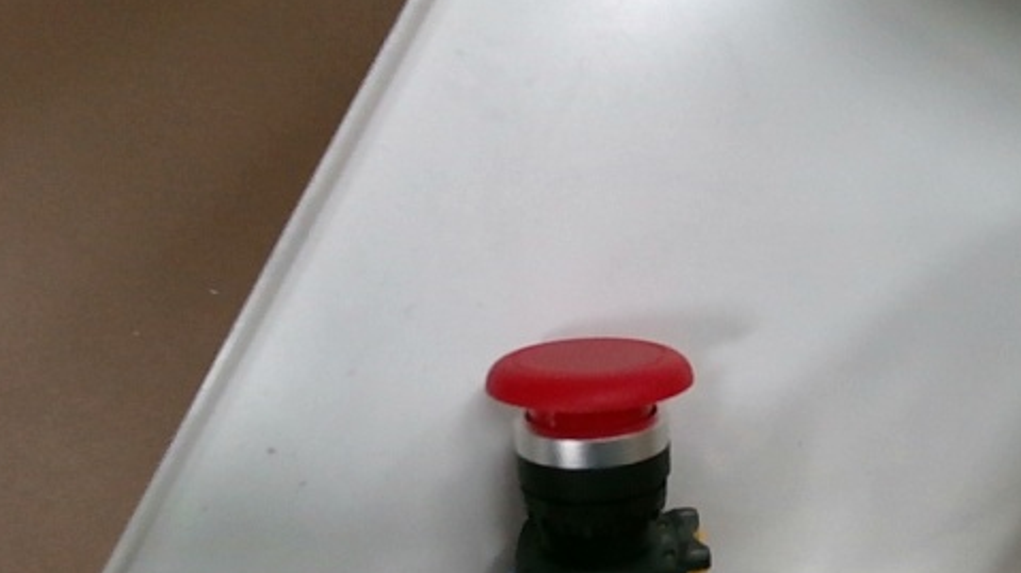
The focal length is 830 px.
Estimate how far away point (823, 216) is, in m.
0.174
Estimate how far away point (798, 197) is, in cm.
17.3
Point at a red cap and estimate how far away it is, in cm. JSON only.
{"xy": [576, 386], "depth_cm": 14.8}
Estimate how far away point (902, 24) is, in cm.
16.9
